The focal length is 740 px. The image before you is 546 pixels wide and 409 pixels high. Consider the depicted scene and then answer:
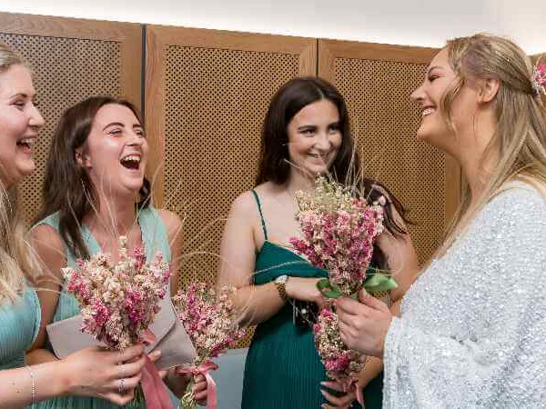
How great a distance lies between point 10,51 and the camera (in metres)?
1.87

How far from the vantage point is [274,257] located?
268cm

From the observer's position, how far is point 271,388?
8.66 feet

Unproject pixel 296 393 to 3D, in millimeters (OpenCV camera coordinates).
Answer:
(80, 655, 2589)

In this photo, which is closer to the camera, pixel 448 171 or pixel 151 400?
pixel 151 400

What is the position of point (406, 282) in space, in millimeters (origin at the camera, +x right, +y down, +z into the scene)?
(480, 280, 2704)

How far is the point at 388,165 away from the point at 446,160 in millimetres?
410

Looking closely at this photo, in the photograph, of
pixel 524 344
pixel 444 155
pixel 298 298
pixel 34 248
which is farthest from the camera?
pixel 444 155

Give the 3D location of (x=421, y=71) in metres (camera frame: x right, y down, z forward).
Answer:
(0.92, -0.82, 4.64)

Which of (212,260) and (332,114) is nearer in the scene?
(332,114)

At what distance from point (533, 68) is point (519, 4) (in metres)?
3.38

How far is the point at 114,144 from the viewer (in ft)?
7.92

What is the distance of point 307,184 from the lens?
284 cm

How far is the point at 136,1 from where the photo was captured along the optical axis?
4.01 m

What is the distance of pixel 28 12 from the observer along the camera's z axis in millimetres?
3778

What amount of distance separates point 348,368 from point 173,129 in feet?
7.10

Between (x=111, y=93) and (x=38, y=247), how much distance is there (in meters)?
1.81

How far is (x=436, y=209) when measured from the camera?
4.74 metres

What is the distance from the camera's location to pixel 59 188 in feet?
7.93

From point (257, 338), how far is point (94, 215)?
79cm

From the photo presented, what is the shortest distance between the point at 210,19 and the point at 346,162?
1.72 m

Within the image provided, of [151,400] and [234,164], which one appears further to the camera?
[234,164]

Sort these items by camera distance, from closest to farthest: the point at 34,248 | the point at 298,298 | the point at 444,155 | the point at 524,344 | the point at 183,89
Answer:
the point at 524,344, the point at 34,248, the point at 298,298, the point at 183,89, the point at 444,155
